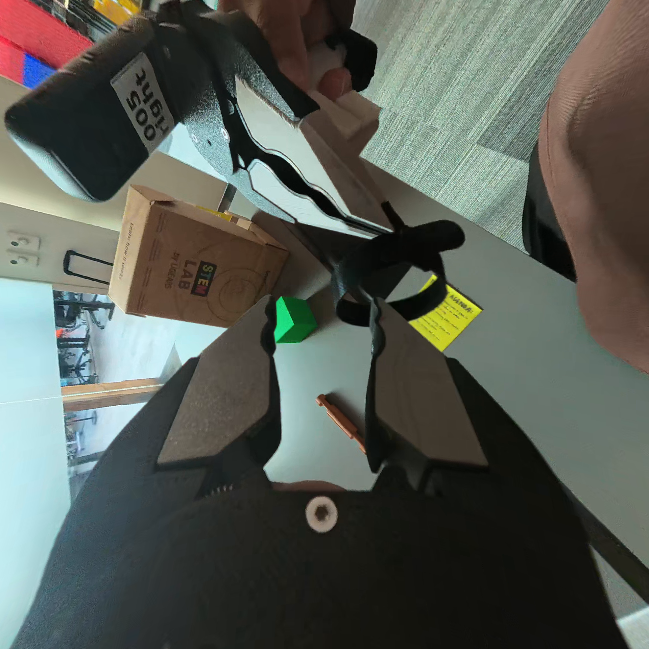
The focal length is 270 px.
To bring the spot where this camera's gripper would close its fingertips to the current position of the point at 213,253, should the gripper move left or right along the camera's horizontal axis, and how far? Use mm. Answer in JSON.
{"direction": "left", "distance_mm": 194}

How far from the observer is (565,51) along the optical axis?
853mm

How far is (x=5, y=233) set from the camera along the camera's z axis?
1.484 meters

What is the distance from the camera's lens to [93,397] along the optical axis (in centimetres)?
249.5

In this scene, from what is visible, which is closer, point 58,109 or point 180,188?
point 58,109

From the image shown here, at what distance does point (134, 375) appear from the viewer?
11.609 feet

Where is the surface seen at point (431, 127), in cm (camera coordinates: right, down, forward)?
(43.9, -81.0, 112.2)

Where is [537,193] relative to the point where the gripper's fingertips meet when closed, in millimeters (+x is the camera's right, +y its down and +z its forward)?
(249, -138, 165)

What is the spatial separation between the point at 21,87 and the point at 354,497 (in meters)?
2.290

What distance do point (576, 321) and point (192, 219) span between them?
51.6cm

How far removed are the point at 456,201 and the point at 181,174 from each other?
1.857 m

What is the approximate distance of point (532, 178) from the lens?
0.329 metres

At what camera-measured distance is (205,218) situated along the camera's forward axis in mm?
458

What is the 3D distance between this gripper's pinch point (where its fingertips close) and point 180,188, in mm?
2316

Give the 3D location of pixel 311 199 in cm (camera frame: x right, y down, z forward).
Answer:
(-0.7, -6.8, 14.9)

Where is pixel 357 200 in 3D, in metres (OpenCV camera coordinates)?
(0.016, -0.059, 0.130)

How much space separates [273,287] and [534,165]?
1.499 feet

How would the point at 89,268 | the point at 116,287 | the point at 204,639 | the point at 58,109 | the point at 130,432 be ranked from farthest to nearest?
the point at 89,268, the point at 116,287, the point at 58,109, the point at 130,432, the point at 204,639

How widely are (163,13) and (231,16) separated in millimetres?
46

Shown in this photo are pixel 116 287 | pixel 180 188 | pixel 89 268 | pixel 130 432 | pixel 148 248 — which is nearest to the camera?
pixel 130 432

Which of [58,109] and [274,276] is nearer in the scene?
[58,109]

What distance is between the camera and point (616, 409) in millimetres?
251

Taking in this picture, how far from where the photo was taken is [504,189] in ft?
3.097

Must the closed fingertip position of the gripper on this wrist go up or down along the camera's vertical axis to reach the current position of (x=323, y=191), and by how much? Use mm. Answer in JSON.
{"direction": "up", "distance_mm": 52}

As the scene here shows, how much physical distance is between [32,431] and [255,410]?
1.656 m

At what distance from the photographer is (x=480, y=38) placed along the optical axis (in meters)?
1.015

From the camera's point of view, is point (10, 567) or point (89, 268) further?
point (89, 268)
